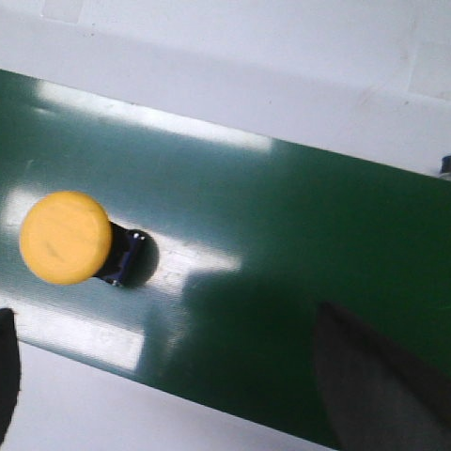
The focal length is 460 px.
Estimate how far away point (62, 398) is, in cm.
31.8
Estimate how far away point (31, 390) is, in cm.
32.1
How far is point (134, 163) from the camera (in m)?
0.26
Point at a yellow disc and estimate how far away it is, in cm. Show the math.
Position in the image: (66, 237)
Opposite edges: (65, 192), (65, 284)
Size in the image = 284 - 192 = 92 px
Real size: about 3.6 cm
Distance = focal length * real size / size in the image = 460 * 3.6 / 92 = 18.0 cm
